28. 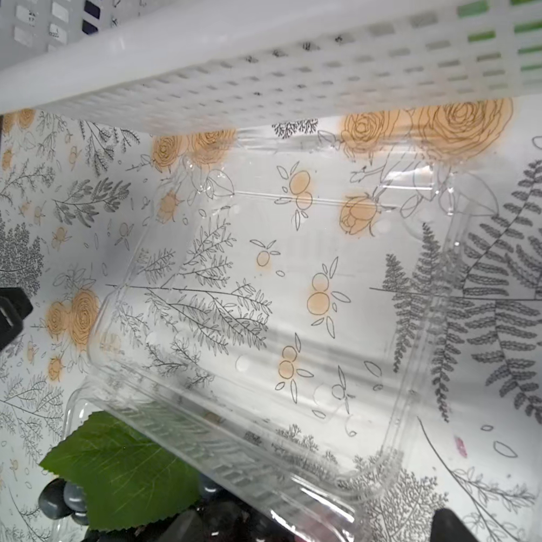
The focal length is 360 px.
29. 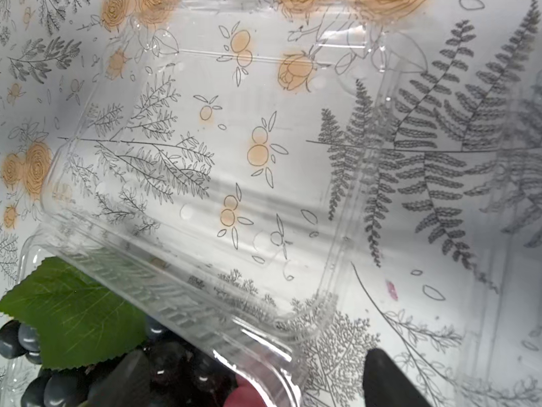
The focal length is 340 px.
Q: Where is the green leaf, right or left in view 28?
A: left
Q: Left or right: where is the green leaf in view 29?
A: left
